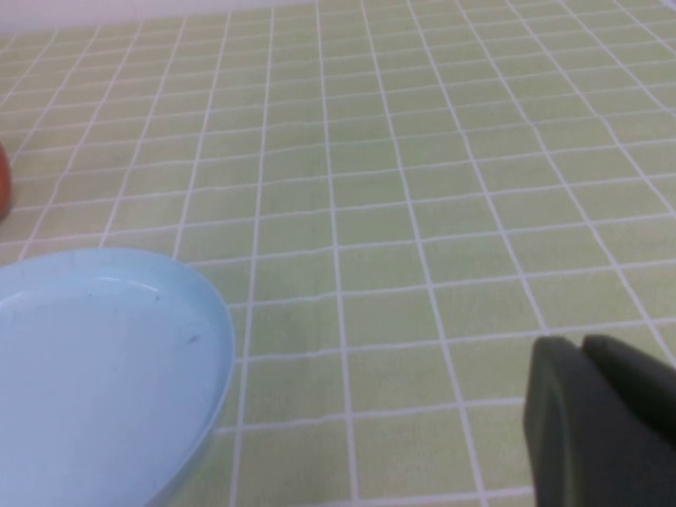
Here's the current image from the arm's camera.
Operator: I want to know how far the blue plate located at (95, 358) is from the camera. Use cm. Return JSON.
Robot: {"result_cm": 31.9}
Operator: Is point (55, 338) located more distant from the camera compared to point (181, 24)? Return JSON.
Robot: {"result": false}
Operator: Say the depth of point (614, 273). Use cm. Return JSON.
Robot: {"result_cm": 33.8}
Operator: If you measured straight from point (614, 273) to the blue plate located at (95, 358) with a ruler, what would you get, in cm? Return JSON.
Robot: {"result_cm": 26.8}
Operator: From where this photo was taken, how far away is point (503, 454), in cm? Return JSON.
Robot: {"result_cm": 26.2}
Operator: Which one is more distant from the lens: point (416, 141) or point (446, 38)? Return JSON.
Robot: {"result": "point (446, 38)"}
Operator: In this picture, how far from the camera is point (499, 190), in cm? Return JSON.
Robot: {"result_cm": 40.2}
